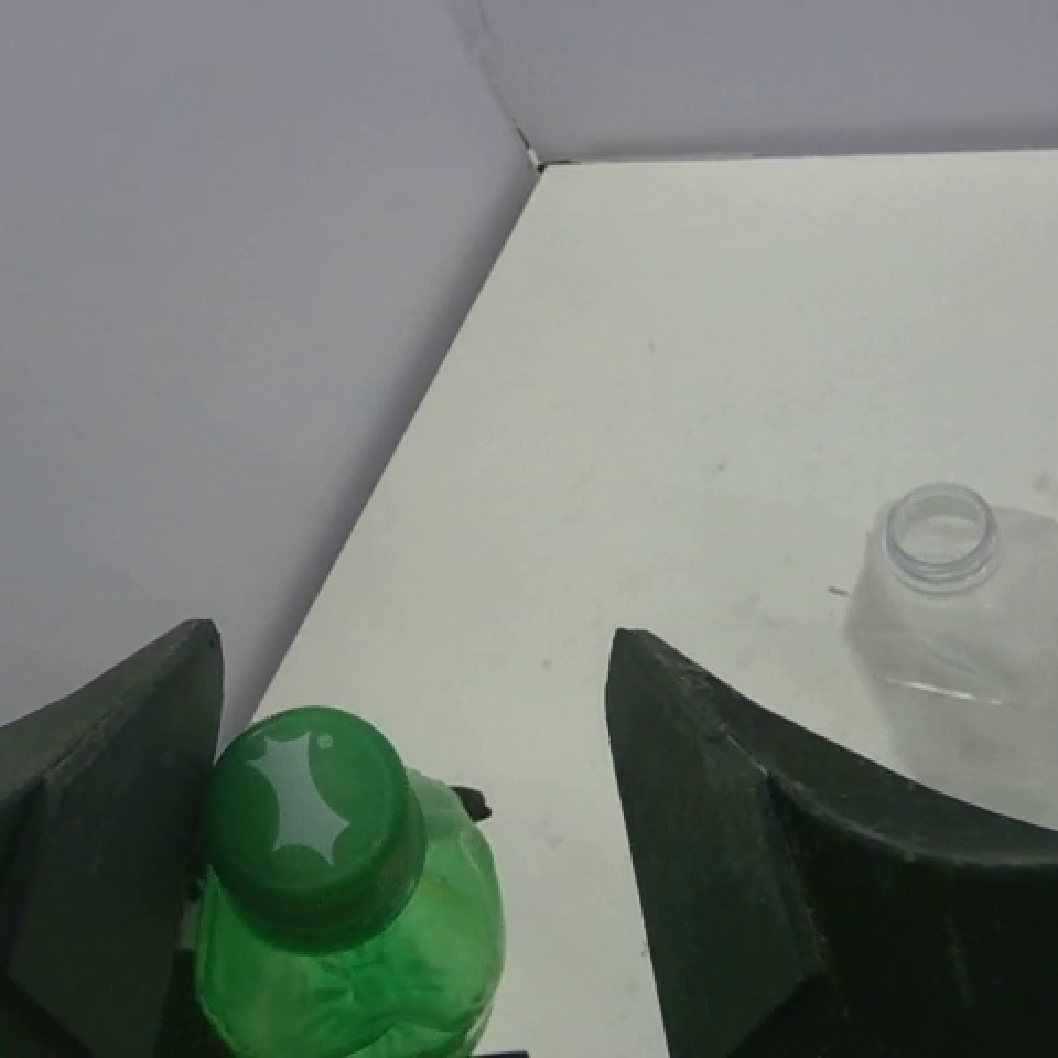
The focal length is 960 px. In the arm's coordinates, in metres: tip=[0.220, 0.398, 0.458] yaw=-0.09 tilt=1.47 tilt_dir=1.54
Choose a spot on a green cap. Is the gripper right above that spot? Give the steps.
Green cap: at (311, 810)
Going straight down, the gripper lands at: (874, 989)
Error right in the image ≈ -0.008 m
Error up in the image ≈ -0.028 m, after correcting for the viewing angle (in raw pixels, the point is above the landing spot)
Image right, in the arm's axes = (cos(yaw), sin(yaw)) = (cos(-0.09), sin(-0.09)) = (0.996, -0.090)
Image up, in the arm's axes = (-sin(yaw), cos(yaw)) = (0.090, 0.996)
Move = error right * image right + error up * image up = -0.008 * (0.996, -0.090) + (-0.028) * (0.090, 0.996) = (-0.010, -0.027) m
Target = tip + move = (0.220, 0.398) + (-0.010, -0.027) = (0.210, 0.371) m
Distance to move = sqrt((-0.010)^2 + (-0.027)^2) = 0.029 m
Lined up (within 0.02 m)? 0.029 >= 0.02, so no
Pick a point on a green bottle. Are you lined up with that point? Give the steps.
Green bottle: at (351, 915)
Going straight down, the gripper lands at: (874, 989)
Error right in the image ≈ -0.006 m
Error up in the image ≈ -0.040 m, after correcting for the viewing angle (in raw pixels, the point is above the landing spot)
Image right, in the arm's axes = (cos(yaw), sin(yaw)) = (cos(-0.09), sin(-0.09)) = (0.996, -0.090)
Image up, in the arm's axes = (-sin(yaw), cos(yaw)) = (0.090, 0.996)
Move = error right * image right + error up * image up = -0.006 * (0.996, -0.090) + (-0.040) * (0.090, 0.996) = (-0.010, -0.039) m
Target = tip + move = (0.220, 0.398) + (-0.010, -0.039) = (0.210, 0.359) m
Distance to move = sqrt((-0.010)^2 + (-0.039)^2) = 0.040 m
Lined up (within 0.02 m)? 0.040 >= 0.02, so no
